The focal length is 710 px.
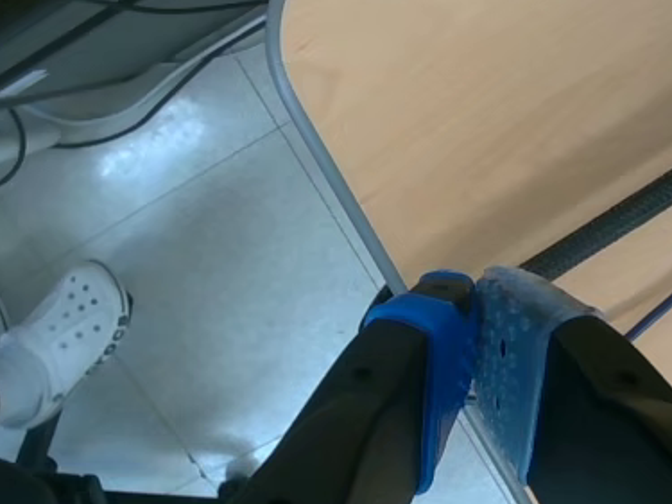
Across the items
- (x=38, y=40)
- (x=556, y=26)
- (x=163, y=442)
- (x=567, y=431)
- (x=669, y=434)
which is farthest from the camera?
(x=163, y=442)

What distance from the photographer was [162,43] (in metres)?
0.87

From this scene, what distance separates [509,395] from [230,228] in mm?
1021

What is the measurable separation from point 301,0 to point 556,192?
0.15m

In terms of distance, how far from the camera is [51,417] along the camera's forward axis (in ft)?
3.65

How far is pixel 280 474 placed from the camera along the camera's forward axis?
0.240ft

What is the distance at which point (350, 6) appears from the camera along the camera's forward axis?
318mm

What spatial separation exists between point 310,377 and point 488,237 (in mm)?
865

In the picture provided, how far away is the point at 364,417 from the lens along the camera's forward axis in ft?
0.27

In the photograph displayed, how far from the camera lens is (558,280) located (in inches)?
13.45

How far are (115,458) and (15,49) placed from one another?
0.88 meters

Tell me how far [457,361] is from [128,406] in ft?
3.91

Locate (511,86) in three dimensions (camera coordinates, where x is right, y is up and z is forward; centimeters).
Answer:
(8.1, 7.6, 31.9)

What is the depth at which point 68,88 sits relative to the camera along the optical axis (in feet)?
2.72

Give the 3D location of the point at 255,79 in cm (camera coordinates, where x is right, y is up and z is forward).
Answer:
(-11.5, 25.0, 105.1)

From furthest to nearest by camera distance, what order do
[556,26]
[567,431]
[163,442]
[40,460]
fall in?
[163,442] → [40,460] → [556,26] → [567,431]

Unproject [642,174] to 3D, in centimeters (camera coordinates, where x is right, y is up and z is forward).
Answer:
(14.5, 3.7, 32.2)

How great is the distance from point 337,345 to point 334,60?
33.78 inches

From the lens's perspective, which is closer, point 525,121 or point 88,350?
point 525,121

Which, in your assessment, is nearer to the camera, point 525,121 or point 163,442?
point 525,121

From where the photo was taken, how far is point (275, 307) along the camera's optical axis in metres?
1.14

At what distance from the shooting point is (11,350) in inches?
39.14

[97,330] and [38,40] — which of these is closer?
[38,40]
